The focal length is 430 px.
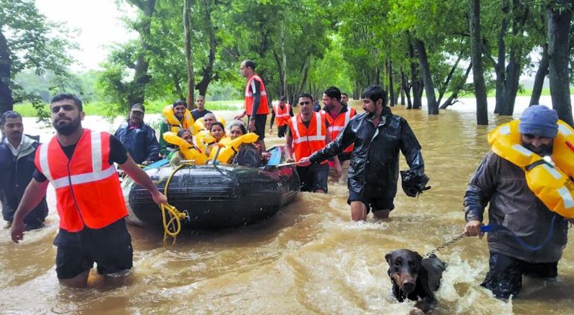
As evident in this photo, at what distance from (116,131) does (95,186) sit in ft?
14.2

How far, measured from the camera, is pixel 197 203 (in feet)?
16.0

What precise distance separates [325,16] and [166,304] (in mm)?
29041

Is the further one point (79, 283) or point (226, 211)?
point (226, 211)

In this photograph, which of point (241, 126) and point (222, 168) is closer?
point (222, 168)

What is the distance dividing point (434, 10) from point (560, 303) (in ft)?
50.2

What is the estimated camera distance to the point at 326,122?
23.1ft

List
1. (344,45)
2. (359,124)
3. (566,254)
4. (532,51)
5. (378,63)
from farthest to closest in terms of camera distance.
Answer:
(344,45) → (378,63) → (532,51) → (359,124) → (566,254)

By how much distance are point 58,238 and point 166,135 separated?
266 centimetres

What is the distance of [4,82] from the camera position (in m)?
13.0

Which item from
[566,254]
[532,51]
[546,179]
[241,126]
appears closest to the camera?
[546,179]

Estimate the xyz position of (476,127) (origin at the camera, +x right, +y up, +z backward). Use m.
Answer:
(7.48, 1.18, -17.03)

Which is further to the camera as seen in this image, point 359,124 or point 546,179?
point 359,124

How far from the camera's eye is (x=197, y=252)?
490 centimetres

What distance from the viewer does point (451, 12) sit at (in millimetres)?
17344

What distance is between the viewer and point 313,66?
4934cm

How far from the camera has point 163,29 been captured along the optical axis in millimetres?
19438

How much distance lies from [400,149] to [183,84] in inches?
746

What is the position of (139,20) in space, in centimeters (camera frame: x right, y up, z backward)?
(-674, 625, -1966)

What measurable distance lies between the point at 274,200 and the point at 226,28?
18.6 meters

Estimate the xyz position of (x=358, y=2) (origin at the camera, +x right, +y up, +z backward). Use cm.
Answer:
(436, 948, -2631)

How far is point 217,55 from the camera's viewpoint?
23.6m

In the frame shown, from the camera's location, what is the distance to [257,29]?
87.1ft
